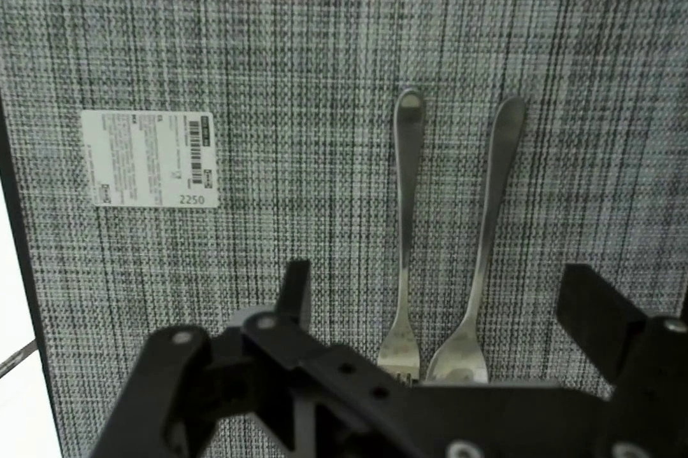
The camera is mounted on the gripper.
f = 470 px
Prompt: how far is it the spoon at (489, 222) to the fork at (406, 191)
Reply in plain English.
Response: Around 43 mm, point to point.

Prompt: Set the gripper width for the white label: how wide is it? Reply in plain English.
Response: About 61 mm across.

